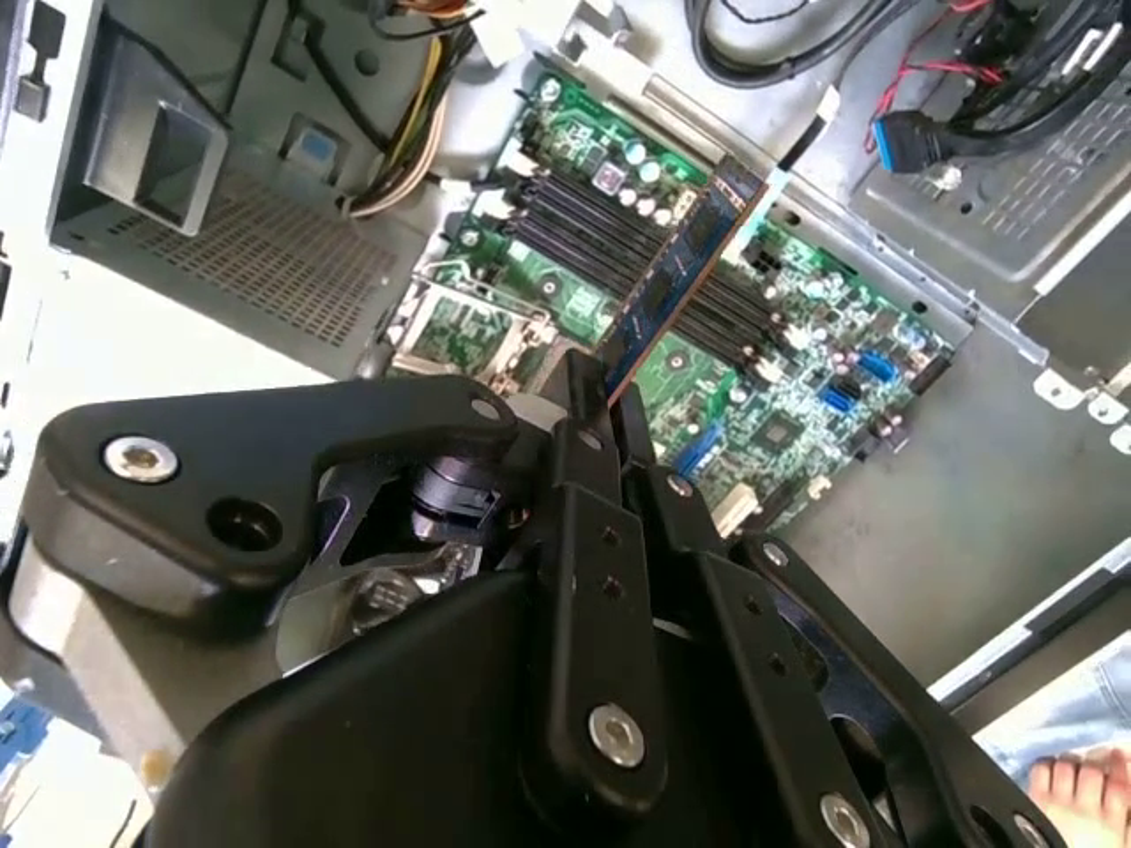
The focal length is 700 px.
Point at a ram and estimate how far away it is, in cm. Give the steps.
Position in the image: (688, 249)
Edges: (608, 366), (748, 169)
Size in the image = sqrt((748 - 608)^2 + (366 - 169)^2) = 242 px
Actual size ≈ 5.0 cm
Distance from the camera = focal length * actual size / size in the image = 700 * 5.0 / 242 = 14.5 cm
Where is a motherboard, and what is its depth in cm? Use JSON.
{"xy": [812, 283], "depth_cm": 32.6}
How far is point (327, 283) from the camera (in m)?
0.245
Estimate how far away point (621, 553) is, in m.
0.090
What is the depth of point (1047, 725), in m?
0.845
